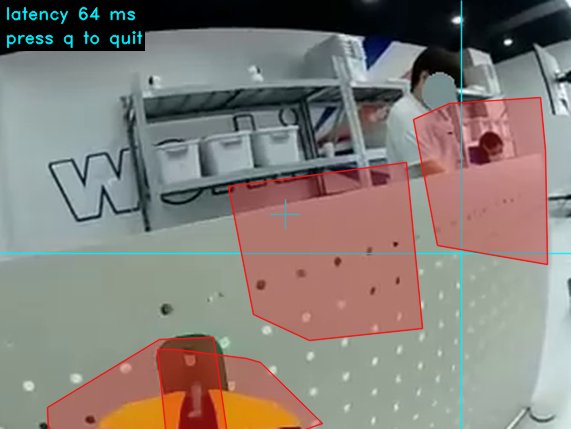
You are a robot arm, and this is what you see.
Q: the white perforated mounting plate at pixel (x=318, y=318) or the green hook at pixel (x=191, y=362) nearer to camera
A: The green hook.
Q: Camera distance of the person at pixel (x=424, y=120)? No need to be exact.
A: 150cm.
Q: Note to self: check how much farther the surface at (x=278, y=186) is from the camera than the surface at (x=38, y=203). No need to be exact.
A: 88cm.
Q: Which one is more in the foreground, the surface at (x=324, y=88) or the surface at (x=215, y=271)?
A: The surface at (x=215, y=271).
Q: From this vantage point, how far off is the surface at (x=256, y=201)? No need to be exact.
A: 284cm.
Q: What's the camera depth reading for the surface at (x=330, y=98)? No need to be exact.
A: 300cm.
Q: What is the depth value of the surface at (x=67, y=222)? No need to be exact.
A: 215cm.
